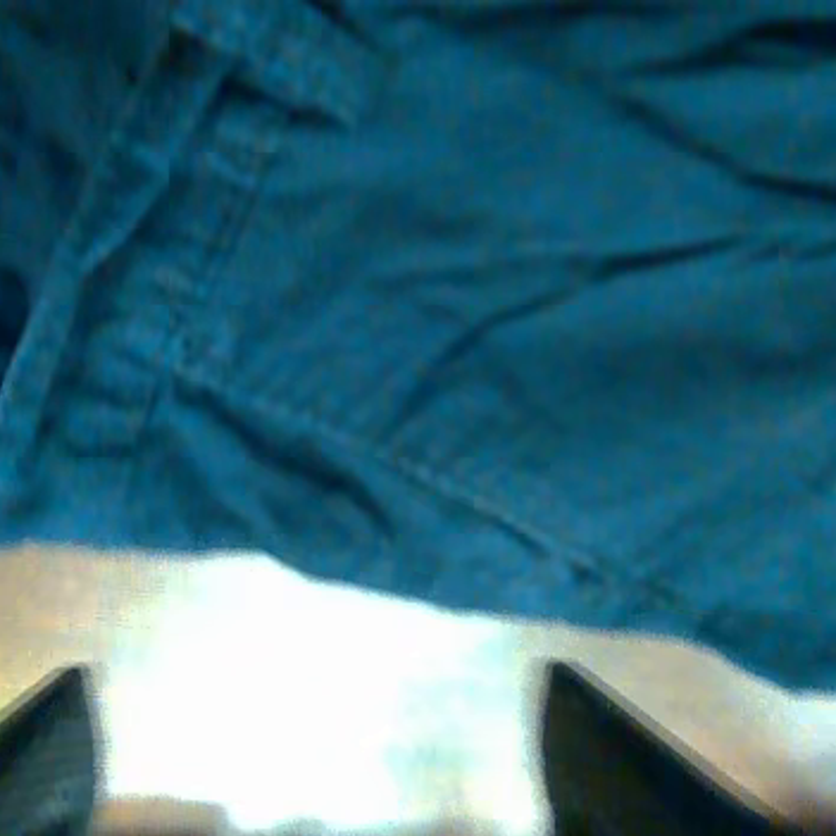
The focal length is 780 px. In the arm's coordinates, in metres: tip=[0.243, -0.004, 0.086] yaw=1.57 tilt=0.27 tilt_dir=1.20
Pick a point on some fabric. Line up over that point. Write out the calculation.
Fabric: pixel (560, 284)
Spot straight below the gripper: (227, 400)
Error right in the picture ≈ 0.075 m
Error up in the picture ≈ 0.017 m
Picture right, in the arm's axes = (cos(yaw), sin(yaw)) = (cos(1.57), sin(1.57)) = (0.001, 1.000)
Picture up, in the arm's axes = (-sin(yaw), cos(yaw)) = (-1.000, 0.001)
Move = error right × picture right + error up × picture up = 0.075 × (0.001, 1.000) + 0.017 × (-1.000, 0.001) = (-0.017, 0.075) m
Target = tip + move = (0.243, -0.004) + (-0.017, 0.075) = (0.226, 0.071) m
Length of the move = √((-0.017)² + 0.075²) = 0.077 m
Lined up already (within 0.02 m)? 0.077 ≥ 0.02, so no
